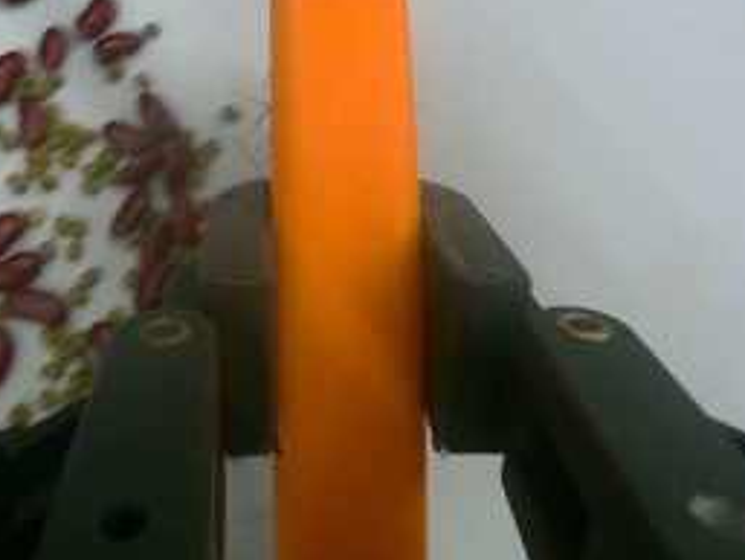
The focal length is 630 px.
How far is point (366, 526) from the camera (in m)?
0.083
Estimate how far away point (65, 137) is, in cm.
17.2
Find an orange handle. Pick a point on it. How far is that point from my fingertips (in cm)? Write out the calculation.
Where the fingertips would meet: pixel (338, 277), depth ≈ 11.2 cm
Orange handle: pixel (346, 343), depth ≈ 8.5 cm
Ahead = object depth − fingertip depth = 8.5 − 11.2 = -2.7 cm
Right of the fingertips ≈ -0.1 cm
Down from the fingertips ≈ 0.7 cm
Distance = √(ahead² + right² + down²) = √((-2.7)² + (-0.1)² + 0.7²) = 2.8 cm
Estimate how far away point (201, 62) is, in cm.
18.8
